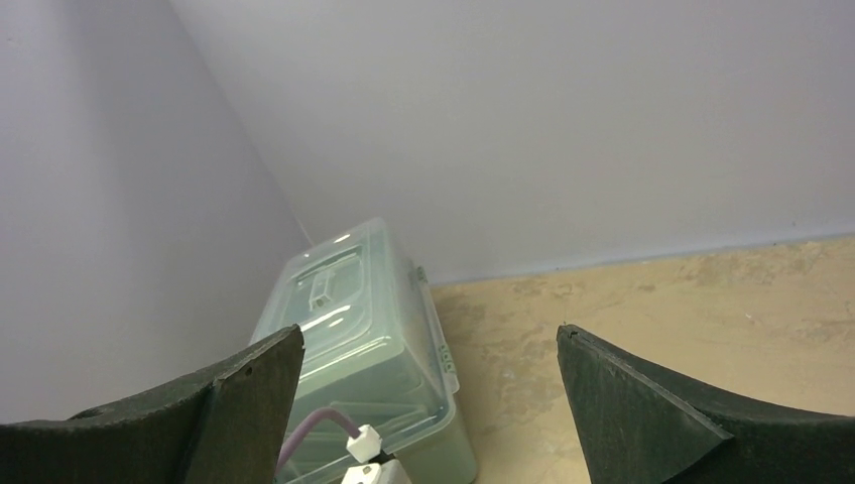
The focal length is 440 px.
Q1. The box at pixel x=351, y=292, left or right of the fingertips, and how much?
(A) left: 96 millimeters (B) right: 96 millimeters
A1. (A) left: 96 millimeters

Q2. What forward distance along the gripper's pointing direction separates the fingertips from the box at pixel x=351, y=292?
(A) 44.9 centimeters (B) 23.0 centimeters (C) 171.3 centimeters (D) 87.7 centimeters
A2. (B) 23.0 centimeters

